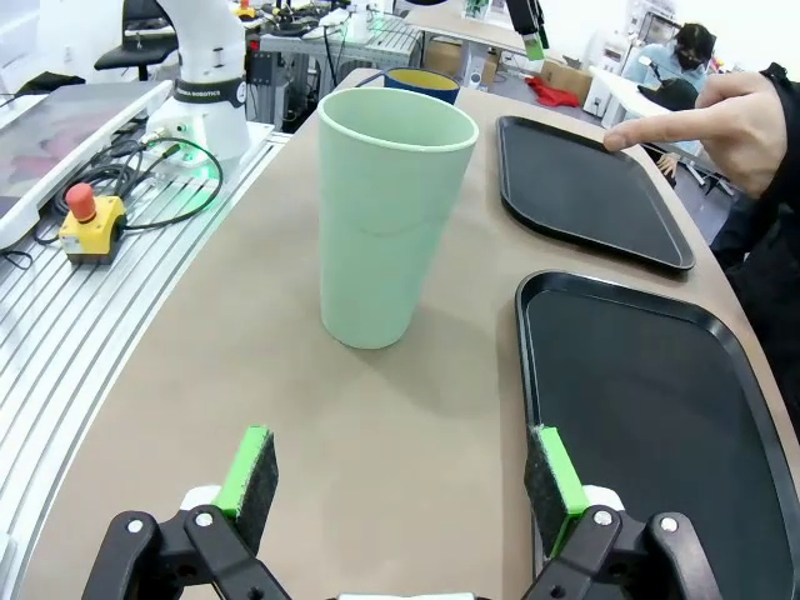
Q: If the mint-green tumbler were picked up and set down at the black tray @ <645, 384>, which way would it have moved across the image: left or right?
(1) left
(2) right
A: (2)
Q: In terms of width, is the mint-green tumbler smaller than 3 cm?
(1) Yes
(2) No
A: (2)
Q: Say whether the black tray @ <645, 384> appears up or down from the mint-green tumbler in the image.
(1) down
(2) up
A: (1)
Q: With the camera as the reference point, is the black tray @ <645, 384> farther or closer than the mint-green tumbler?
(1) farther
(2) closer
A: (1)
